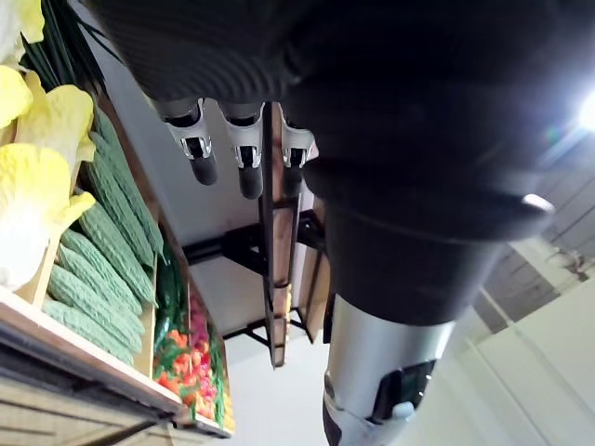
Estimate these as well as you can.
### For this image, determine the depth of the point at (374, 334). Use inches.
Around 3.0 in.

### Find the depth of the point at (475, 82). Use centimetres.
Around 4.4 cm.

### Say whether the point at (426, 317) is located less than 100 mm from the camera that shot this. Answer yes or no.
Yes.

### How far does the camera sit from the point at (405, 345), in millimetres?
Around 75 mm.

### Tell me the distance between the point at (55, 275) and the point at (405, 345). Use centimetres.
Around 44.2 cm.

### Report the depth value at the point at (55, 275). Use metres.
Around 0.355 m.

